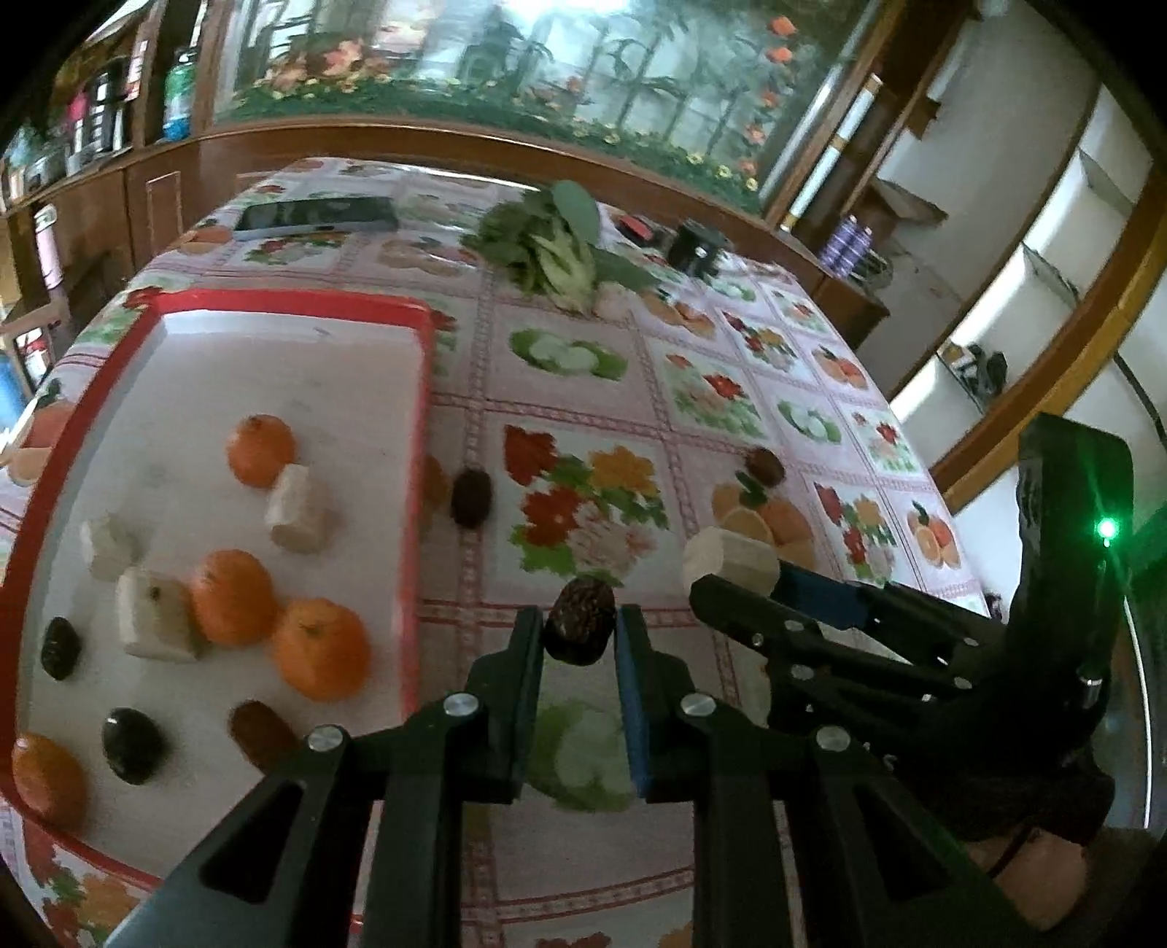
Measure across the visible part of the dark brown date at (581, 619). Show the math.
Physical size: about 2.6 cm
Edges: (562, 661), (601, 577)
Size in pixels = sqrt((601 - 562)^2 + (661 - 577)^2) = 93 px
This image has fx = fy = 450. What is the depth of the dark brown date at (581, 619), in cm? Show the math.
Distance = focal length * physical size / size in pixels = 450 * 2.6 / 93 = 12.6 cm
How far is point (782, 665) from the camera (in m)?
0.12
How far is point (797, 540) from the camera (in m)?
0.27
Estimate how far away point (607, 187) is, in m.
1.02
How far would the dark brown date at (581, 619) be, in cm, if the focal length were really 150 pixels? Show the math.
Distance = focal length * physical size / size in pixels = 150 * 2.6 / 93 = 4.2 cm
